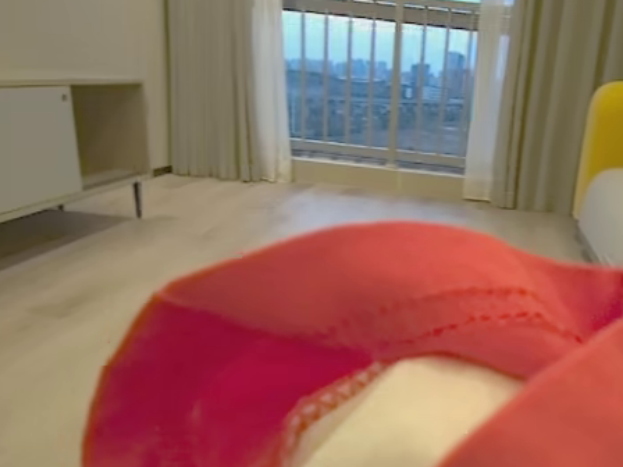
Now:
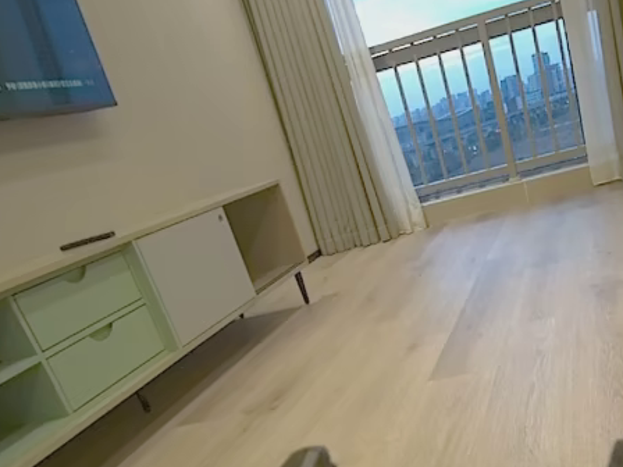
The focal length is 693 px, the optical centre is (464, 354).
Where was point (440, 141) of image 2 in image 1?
[334, 100]
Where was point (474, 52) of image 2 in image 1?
[387, 29]
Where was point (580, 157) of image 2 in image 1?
[458, 167]
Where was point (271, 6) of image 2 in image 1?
out of view
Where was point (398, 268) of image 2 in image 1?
[248, 213]
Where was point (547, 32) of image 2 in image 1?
[461, 38]
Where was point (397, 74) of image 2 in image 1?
[303, 19]
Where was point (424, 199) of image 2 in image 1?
[297, 153]
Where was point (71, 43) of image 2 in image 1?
out of view
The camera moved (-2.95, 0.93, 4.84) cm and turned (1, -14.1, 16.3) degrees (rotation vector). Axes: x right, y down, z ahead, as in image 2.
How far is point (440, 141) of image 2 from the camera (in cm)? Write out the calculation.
Match in image 1: (334, 100)
Lens distortion: small
With the camera's turn undone = (334, 100) rotated by (-1, 14.1, -16.3) degrees = (442, 142)
Parallax in x = 442 - 440 = 2 px, too small to triangulate
Depth ~ 382.5 cm
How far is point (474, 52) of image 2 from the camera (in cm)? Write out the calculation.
Match in image 1: (387, 29)
Lens distortion: small
With the camera's turn undone = (387, 29) rotated by (-1, 14.1, -16.3) degrees = (471, 58)
Parallax in y = 58 - 52 = 6 px, too small to triangulate
Depth ~ 364.5 cm
